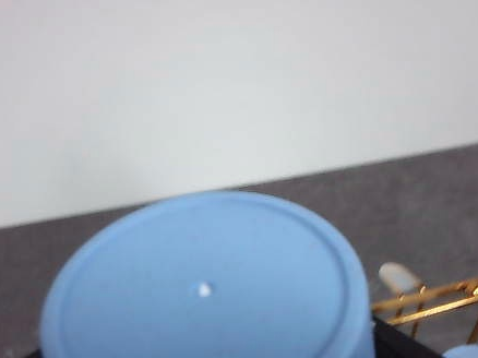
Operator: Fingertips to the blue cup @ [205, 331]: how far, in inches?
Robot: approx. 2.0 inches
